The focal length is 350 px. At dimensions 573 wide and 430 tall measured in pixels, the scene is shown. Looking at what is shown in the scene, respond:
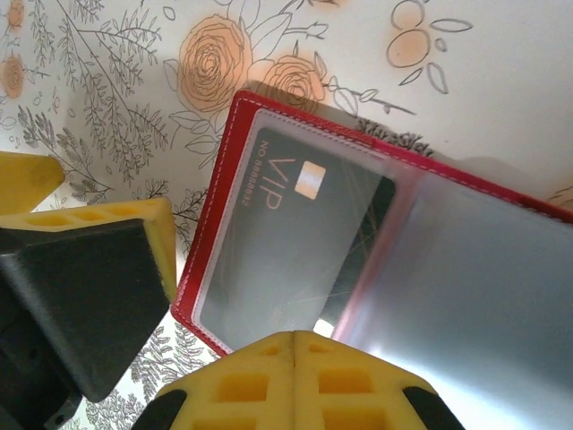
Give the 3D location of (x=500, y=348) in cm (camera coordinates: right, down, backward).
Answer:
(6.0, 3.8, -9.8)

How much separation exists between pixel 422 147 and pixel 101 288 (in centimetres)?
10.4

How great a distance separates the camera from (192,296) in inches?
6.17

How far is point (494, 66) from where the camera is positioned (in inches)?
3.76

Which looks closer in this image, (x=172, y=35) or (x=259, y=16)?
(x=259, y=16)

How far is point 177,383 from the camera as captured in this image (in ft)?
0.216

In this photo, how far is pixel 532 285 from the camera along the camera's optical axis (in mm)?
93

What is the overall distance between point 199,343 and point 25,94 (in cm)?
19.9

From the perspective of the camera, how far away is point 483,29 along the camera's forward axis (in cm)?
9.6

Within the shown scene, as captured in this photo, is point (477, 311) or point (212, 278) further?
point (212, 278)

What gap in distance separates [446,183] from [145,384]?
17.8cm

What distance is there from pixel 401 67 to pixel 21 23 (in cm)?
24.6

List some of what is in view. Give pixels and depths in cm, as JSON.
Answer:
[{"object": "card holder", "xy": [483, 286], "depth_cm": 9.8}]

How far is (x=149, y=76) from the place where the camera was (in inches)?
6.48

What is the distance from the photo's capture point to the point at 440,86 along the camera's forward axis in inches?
4.05

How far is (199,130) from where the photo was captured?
0.497 feet

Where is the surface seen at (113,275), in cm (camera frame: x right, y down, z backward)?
(-5.2, 1.8, -10.2)
